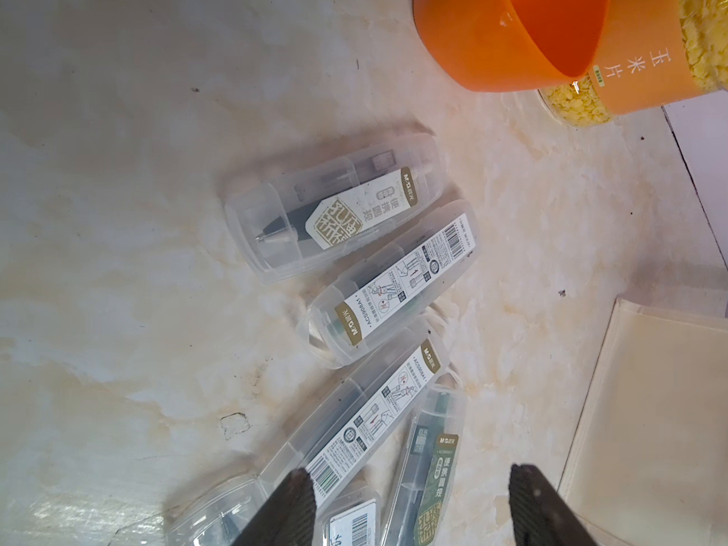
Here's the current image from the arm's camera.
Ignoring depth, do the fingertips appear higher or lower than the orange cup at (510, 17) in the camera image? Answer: lower
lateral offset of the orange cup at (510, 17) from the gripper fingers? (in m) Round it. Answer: right: 0.05
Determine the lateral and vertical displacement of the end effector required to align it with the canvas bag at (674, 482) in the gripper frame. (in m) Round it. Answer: right: 0.24, down: 0.21
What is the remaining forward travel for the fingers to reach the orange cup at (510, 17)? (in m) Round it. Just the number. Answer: 0.16
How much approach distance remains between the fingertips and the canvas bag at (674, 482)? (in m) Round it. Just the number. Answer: 0.16
